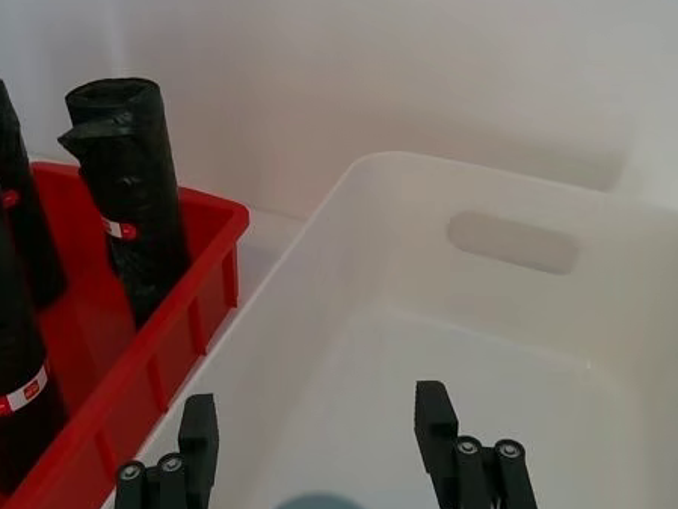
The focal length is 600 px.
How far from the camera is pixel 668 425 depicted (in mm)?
303

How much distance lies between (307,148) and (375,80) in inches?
3.12

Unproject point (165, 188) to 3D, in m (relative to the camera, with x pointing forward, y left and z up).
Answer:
(0.315, 0.094, 0.036)

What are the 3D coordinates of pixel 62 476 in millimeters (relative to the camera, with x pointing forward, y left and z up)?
(235, 111, -89)

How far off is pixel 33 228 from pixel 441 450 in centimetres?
30.8

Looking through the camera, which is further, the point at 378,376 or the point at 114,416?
the point at 378,376

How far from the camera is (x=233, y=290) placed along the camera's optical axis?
39.4 centimetres

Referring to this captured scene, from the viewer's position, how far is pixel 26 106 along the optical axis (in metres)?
0.521

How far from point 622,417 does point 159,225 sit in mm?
279

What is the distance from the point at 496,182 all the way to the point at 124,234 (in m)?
0.210

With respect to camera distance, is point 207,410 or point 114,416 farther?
point 114,416

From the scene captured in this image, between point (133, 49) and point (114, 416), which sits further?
point (133, 49)

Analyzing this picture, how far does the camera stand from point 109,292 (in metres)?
0.411

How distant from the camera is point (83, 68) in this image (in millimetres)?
475

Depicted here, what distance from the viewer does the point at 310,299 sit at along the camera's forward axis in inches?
12.43

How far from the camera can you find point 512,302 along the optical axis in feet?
1.225

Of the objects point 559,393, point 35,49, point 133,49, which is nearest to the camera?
point 559,393

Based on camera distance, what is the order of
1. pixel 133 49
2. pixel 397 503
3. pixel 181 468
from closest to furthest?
pixel 181 468, pixel 397 503, pixel 133 49

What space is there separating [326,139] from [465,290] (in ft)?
0.501

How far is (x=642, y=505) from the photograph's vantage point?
11.79 inches

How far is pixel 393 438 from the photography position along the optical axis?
0.330 meters

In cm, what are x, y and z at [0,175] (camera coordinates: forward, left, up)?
(32.4, 19.2, 4.5)

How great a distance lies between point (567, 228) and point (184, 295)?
0.213 m
